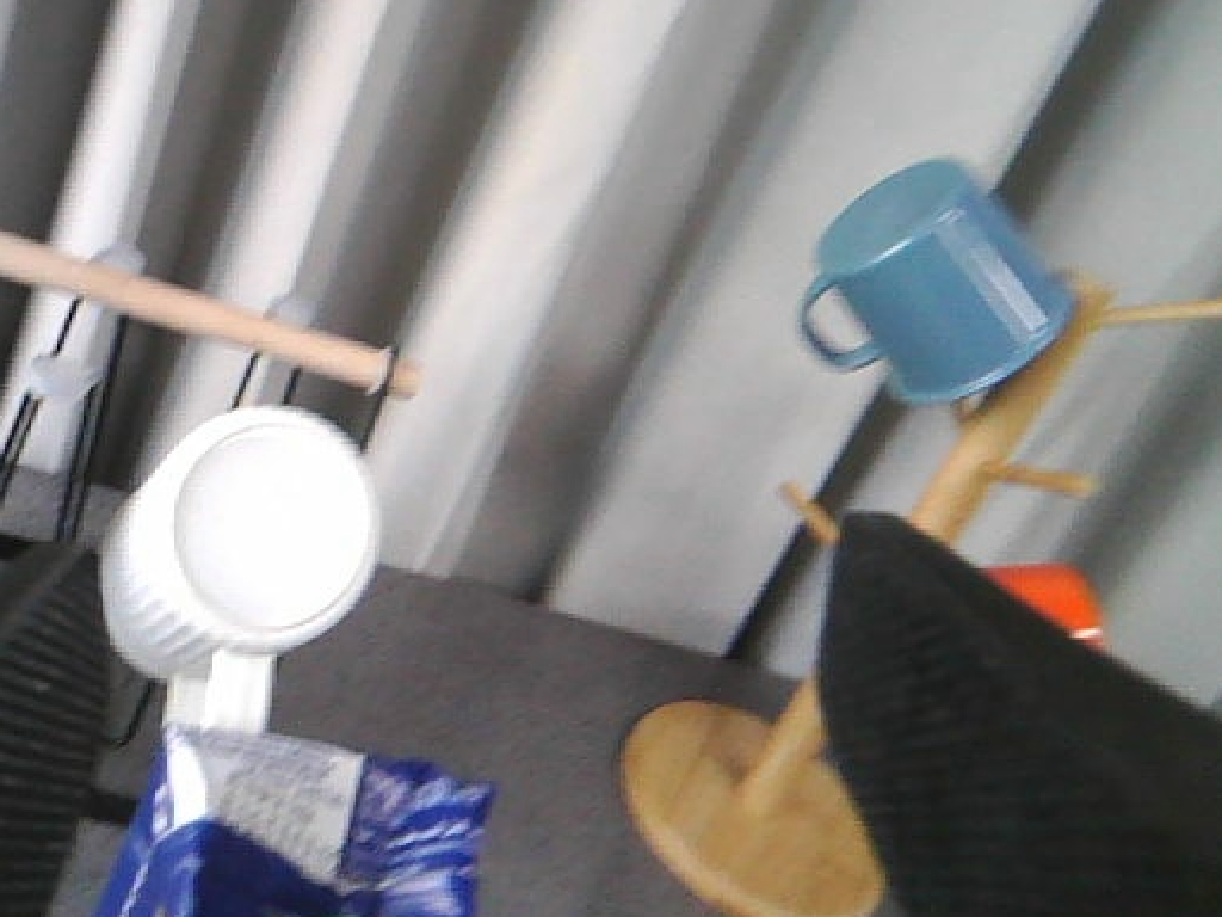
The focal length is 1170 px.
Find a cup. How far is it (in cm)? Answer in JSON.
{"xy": [929, 261], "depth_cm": 43.2}
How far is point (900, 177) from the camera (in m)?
0.470
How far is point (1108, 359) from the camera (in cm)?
59.3
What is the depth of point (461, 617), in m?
0.610
